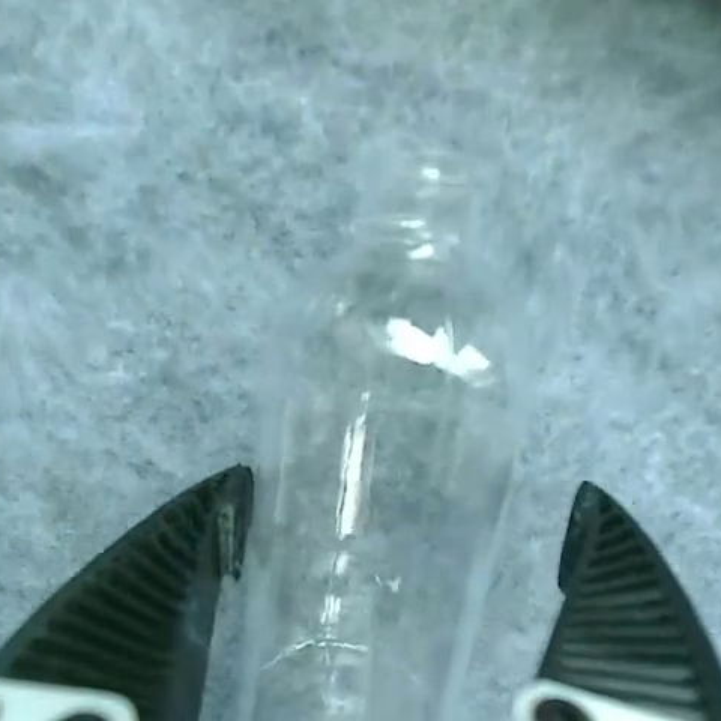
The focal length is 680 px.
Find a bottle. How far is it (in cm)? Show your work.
Location: (383, 484)
Edge pixels: (267, 428), (512, 459)
Apparent size = √((512 - 267)² + (459 - 428)²) = 247 px
True size ≈ 4.9 cm
Distance from the camera = focal length × true size / apparent size = 680 × 4.9 / 247 = 13.5 cm
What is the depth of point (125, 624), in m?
0.09
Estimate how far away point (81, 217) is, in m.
0.12
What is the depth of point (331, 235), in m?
0.12
